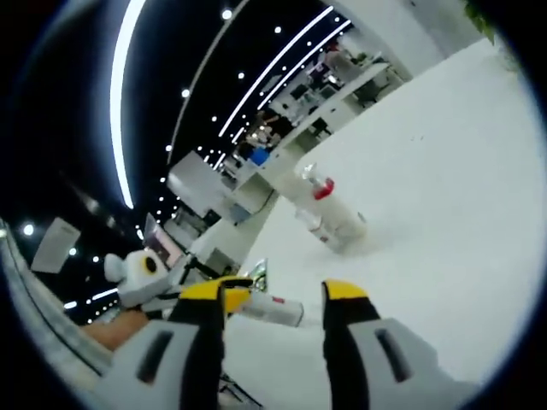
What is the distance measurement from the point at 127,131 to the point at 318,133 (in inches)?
138.76

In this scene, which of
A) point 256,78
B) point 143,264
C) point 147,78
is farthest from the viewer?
point 256,78

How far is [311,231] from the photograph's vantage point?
318 millimetres

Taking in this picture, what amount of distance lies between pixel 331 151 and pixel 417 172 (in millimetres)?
540

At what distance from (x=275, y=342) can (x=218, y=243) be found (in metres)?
1.883

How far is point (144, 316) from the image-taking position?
13.7cm

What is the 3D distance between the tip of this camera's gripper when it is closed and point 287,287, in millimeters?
286

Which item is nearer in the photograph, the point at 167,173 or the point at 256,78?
the point at 256,78

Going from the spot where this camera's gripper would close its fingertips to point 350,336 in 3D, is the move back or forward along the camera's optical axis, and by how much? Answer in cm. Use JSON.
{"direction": "back", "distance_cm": 7.7}

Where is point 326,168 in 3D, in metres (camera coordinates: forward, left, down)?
(0.694, -0.212, -0.141)

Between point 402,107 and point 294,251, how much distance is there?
66.5 centimetres

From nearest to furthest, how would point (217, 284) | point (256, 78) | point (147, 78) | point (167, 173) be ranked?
point (217, 284)
point (147, 78)
point (256, 78)
point (167, 173)

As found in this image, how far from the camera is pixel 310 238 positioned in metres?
0.450

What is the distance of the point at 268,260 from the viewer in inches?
21.28

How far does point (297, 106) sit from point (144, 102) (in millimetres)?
4461

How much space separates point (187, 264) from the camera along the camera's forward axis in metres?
0.599

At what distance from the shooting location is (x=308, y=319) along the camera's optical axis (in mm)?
263

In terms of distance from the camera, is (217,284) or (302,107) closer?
(217,284)

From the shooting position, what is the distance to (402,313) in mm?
147

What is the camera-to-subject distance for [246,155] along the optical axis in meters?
3.858

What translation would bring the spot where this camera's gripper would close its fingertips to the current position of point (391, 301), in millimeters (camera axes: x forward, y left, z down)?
(47, -146, 77)

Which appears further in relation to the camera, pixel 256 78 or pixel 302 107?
pixel 302 107

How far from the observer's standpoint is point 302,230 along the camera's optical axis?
517mm

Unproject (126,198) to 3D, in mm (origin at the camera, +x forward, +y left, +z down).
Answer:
(2795, 3082, -102)

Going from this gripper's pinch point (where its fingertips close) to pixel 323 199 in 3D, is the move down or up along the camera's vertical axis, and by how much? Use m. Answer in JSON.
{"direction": "up", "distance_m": 0.062}

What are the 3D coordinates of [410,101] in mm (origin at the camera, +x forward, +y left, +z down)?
(448, -526, -394)

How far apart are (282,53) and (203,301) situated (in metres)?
5.316
